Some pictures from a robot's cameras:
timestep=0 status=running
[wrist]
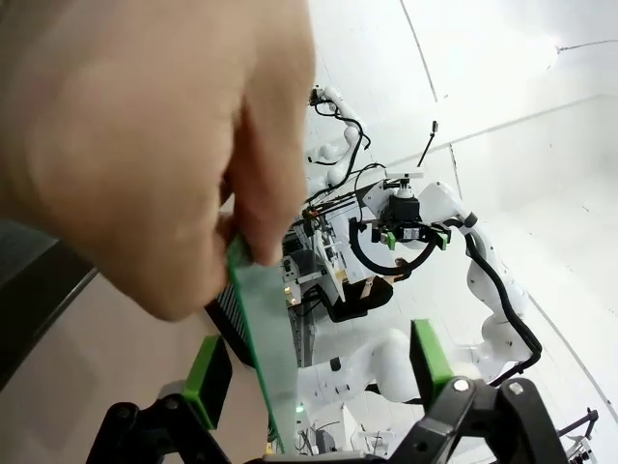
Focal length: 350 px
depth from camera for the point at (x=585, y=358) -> Looks like 2.23 m.
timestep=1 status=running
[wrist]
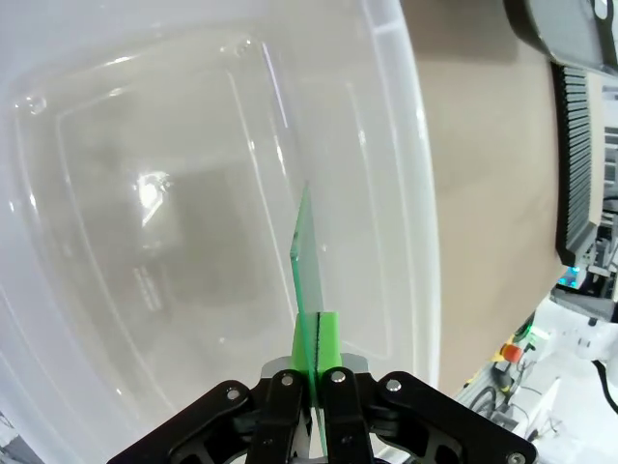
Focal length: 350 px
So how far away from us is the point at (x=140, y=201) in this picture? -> About 0.19 m.
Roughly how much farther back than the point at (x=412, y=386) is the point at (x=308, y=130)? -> Just about 0.13 m.
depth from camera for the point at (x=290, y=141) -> Somewhere near 0.23 m.
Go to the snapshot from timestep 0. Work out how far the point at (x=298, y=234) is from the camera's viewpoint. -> About 2.46 m from the camera.
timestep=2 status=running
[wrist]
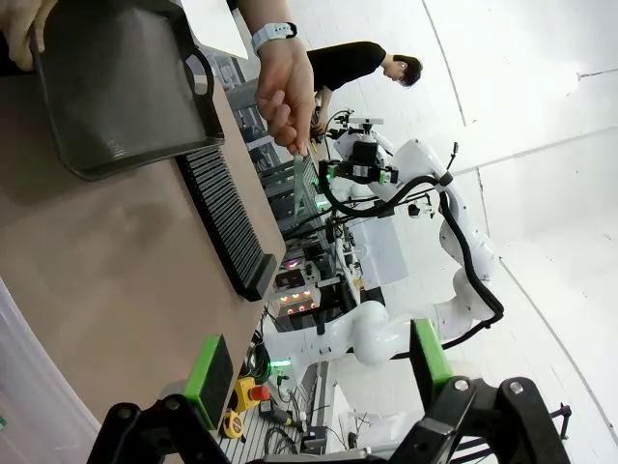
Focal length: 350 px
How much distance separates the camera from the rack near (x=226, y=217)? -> 0.73 m.
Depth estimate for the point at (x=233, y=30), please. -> The depth is 1.26 m.
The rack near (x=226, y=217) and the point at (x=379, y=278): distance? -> Approximately 2.25 m.
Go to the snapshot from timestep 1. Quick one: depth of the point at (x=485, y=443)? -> Around 0.07 m.
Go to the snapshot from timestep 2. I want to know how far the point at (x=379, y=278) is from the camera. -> Estimated at 2.81 m.
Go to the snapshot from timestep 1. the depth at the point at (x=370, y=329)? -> About 0.31 m from the camera.
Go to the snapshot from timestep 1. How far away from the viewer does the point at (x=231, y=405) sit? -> About 0.10 m.
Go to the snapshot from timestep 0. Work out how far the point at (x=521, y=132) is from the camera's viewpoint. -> It's about 3.88 m away.
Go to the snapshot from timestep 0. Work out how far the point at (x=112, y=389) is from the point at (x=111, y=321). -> Estimated: 0.06 m.
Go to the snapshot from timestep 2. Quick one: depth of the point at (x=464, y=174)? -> Close to 4.13 m.
